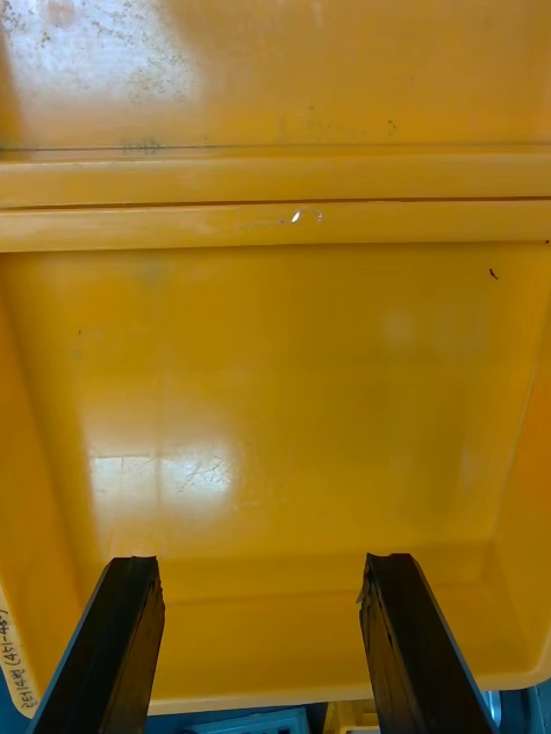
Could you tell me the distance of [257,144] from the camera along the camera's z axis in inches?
8.40

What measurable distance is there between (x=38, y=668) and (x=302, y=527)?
0.19 meters

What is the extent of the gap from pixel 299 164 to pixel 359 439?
18.0cm

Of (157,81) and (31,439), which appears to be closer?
(157,81)

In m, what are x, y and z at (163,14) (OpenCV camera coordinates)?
(-0.048, -0.152, 0.189)

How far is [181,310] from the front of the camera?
24.5 centimetres

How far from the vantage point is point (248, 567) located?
0.33m

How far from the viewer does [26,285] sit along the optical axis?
0.23 metres

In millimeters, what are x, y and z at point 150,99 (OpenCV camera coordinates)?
(-57, -122, 202)

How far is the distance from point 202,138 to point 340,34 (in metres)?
0.08

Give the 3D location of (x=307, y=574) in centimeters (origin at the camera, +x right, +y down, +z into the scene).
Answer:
(2.3, 15.2, 33.7)

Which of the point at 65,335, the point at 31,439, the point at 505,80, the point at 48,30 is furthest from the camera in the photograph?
the point at 31,439

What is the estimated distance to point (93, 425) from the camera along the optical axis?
0.27m

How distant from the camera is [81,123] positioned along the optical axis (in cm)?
20.4

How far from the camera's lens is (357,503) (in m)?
0.31

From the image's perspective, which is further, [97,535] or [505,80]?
[97,535]

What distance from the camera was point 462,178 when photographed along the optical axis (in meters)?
0.17

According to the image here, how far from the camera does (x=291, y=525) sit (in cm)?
31.6

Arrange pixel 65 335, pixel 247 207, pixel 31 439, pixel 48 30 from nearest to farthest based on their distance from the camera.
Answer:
1. pixel 247 207
2. pixel 48 30
3. pixel 65 335
4. pixel 31 439

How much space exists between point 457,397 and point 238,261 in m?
0.16

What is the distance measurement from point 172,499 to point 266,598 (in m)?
0.11

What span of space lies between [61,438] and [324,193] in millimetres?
213

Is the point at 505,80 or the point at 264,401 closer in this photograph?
the point at 505,80
